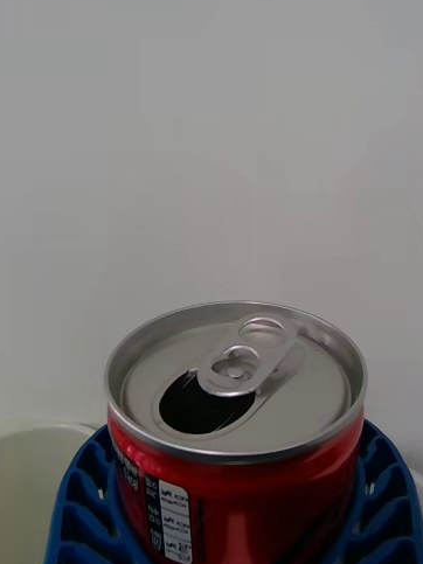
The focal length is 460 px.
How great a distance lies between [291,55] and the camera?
0.21 meters

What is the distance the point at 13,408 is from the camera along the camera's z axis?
390 mm

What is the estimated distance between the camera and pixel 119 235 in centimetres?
27.9

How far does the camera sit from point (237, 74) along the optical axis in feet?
0.71

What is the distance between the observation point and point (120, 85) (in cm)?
24.0

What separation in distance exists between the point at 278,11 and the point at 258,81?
3.1 centimetres

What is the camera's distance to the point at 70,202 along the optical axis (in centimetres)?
28.1

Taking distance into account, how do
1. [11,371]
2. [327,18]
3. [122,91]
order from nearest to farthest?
[327,18]
[122,91]
[11,371]

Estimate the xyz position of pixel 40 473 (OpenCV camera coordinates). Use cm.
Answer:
(-13.8, 15.5, 38.1)

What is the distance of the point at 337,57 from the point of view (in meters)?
0.20

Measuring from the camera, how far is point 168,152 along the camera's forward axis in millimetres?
247

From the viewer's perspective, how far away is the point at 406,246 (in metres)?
0.22

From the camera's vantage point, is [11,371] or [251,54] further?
[11,371]

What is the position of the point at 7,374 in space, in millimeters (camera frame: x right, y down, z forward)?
(-159, 72, 368)

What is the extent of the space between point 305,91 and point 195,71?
0.183 feet

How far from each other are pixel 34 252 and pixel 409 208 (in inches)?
9.03

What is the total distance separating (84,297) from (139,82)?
0.471 feet

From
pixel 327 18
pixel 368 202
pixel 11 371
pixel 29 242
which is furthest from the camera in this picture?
pixel 11 371

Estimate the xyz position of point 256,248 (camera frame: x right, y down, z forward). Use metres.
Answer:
(0.025, -0.019, 0.251)

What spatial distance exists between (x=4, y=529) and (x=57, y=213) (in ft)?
0.84

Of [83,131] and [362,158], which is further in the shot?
[83,131]

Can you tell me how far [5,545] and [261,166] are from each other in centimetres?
34.8
